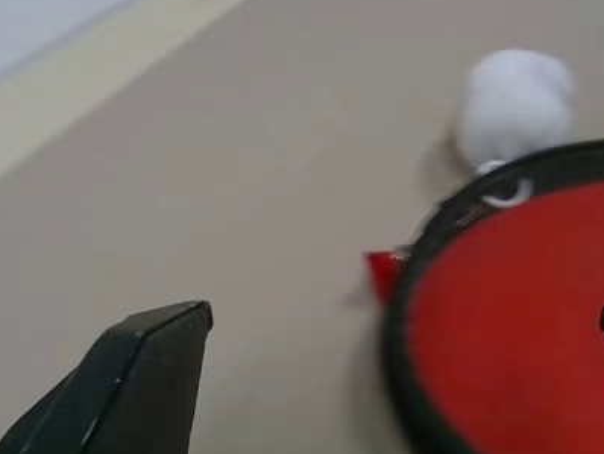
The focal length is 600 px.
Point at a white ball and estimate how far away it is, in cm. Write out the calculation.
Position in the image: (516, 113)
Edges: (462, 110), (569, 110)
Span in pixels = 569 - 462 = 107 px
Real span ~ 4.6 cm
Distance from the camera = focal length * real span / span in pixels = 600 * 4.6 / 107 = 25.8 cm
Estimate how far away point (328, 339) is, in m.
0.224
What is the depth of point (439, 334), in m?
0.197
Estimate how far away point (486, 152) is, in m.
0.264
